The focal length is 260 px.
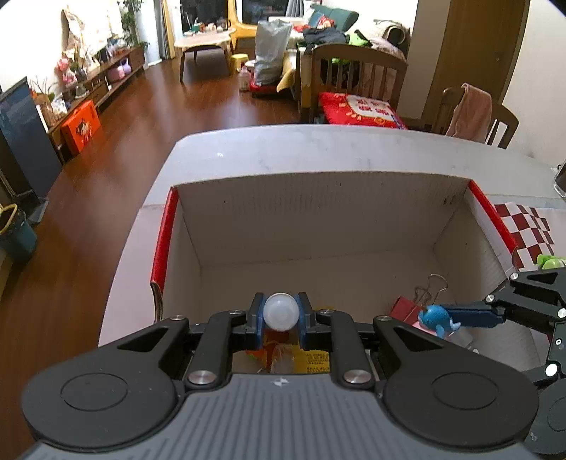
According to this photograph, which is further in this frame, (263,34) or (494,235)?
(263,34)

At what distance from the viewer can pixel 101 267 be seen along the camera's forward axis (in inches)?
42.32

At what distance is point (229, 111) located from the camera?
202.9cm

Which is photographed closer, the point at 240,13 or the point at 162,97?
the point at 162,97

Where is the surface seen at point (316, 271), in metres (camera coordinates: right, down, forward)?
(0.037, 0.035, 0.266)

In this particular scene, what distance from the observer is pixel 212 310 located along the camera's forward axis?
237 millimetres

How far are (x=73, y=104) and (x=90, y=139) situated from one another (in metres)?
0.439

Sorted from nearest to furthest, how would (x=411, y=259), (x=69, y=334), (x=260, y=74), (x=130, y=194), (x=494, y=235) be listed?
(x=494, y=235), (x=411, y=259), (x=69, y=334), (x=130, y=194), (x=260, y=74)

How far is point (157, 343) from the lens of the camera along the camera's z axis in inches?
2.94

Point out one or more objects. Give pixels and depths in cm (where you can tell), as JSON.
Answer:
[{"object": "white tube", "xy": [281, 312]}, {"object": "pale worktop", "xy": [318, 152], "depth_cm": 40.2}, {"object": "open cardboard box", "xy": [318, 198], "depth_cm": 22.0}]

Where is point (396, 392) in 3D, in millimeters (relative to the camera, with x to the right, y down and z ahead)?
(27, 37, 50)

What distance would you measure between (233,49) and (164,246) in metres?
4.337

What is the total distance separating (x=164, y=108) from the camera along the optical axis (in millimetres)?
2125

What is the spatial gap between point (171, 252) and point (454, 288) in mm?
278

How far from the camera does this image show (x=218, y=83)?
2.483m

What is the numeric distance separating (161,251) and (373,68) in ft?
5.429

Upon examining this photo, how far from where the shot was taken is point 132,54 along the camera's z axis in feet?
8.458

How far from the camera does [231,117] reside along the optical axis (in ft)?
6.425
